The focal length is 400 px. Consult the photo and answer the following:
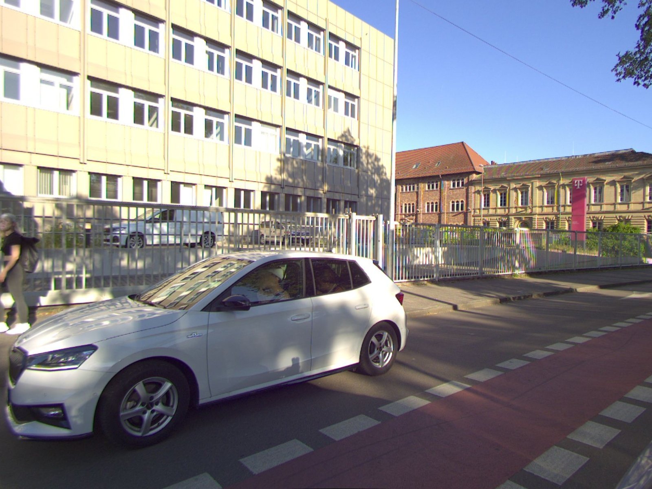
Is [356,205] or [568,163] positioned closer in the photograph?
[356,205]

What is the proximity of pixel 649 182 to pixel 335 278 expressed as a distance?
5483 centimetres

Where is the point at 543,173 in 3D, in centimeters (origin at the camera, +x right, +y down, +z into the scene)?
(2911, -910, 5296)

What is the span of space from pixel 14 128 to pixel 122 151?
510 centimetres

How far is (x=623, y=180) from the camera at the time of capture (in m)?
46.7

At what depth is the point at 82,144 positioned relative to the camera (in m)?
23.3

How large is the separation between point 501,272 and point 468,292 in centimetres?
510

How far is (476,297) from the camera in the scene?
1050cm

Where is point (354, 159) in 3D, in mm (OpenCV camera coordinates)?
(2803, -7985, 39354)

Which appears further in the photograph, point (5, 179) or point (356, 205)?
point (356, 205)

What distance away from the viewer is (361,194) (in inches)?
1559

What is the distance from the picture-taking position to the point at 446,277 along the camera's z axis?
44.8 ft

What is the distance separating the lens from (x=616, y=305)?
9837 millimetres

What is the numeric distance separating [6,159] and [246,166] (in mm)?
14153

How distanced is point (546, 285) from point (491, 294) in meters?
3.35

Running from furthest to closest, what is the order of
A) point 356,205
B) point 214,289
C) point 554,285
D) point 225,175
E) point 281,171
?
point 356,205
point 281,171
point 225,175
point 554,285
point 214,289

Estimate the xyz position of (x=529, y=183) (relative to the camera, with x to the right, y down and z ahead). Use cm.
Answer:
(2790, -797, 5425)

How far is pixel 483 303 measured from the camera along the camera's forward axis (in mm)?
10161

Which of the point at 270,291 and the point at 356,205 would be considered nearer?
the point at 270,291

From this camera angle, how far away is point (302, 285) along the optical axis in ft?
13.9

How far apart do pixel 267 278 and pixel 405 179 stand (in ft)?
222

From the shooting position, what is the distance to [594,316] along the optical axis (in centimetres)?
823

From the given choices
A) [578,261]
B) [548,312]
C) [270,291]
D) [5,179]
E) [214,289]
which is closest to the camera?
[214,289]
